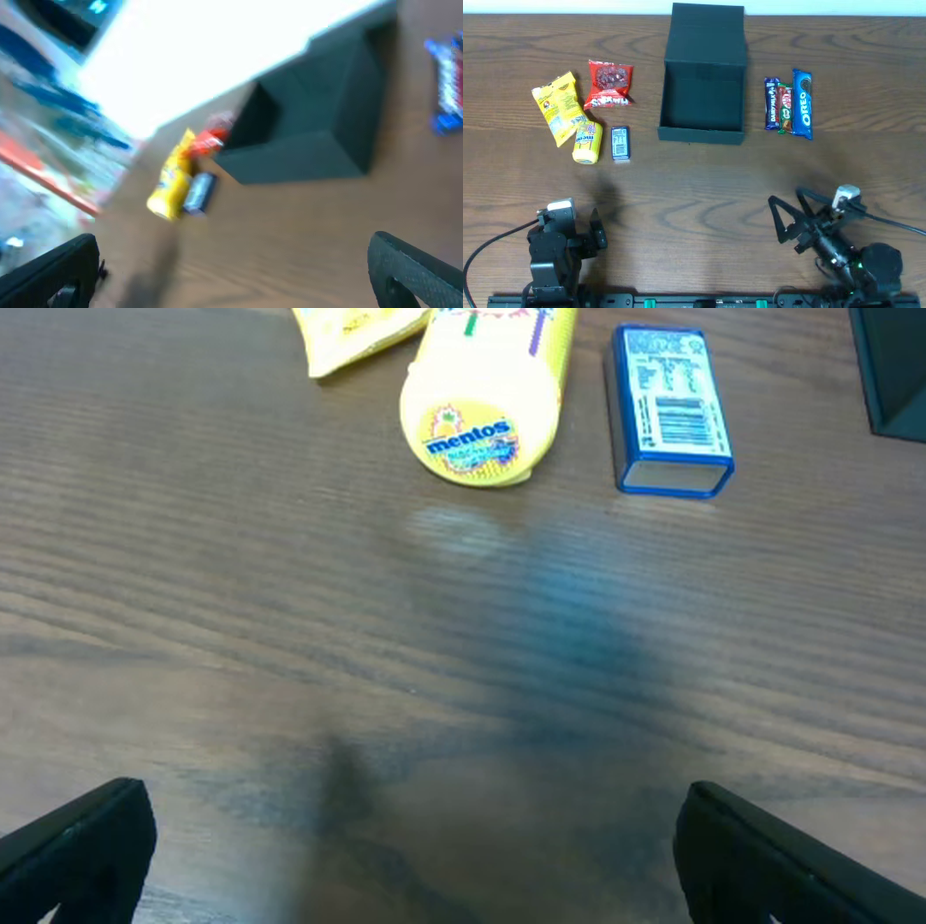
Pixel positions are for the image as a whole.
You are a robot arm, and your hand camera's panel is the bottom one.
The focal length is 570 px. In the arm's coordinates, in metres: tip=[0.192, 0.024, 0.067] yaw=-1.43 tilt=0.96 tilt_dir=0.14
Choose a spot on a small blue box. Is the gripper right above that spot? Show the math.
Small blue box: pixel (671, 411)
Spot straight below the gripper: (402, 858)
Offset right in the picture ≈ 0.100 m
Offset up in the picture ≈ 0.157 m
Picture right, in the arm's axes = (cos(yaw), sin(yaw)) = (cos(-1.43), sin(-1.43)) = (0.140, -0.990)
Picture up, in the arm's axes = (-sin(yaw), cos(yaw)) = (0.990, 0.140)
Move = offset right * picture right + offset up * picture up = 0.100 * (0.140, -0.990) + 0.157 * (0.990, 0.140) = (0.169, -0.077) m
Target = tip + move = (0.192, 0.024) + (0.169, -0.077) = (0.361, -0.053) m
Distance to move = sqrt(0.169^2 + (-0.077)^2) = 0.186 m
Lined up (within 0.02 m)? 0.186 >= 0.02, so no
